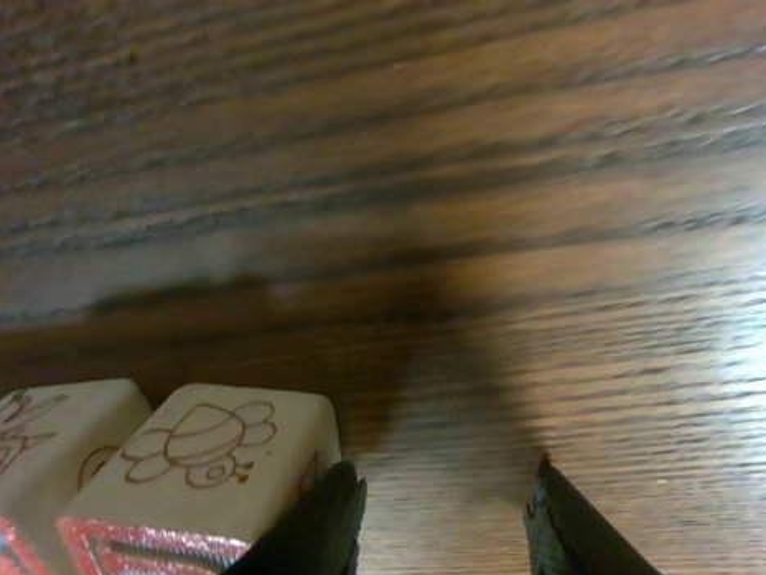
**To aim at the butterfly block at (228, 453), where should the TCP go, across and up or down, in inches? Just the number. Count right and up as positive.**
-1.3, 0.6

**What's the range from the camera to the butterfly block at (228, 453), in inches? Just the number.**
3.2

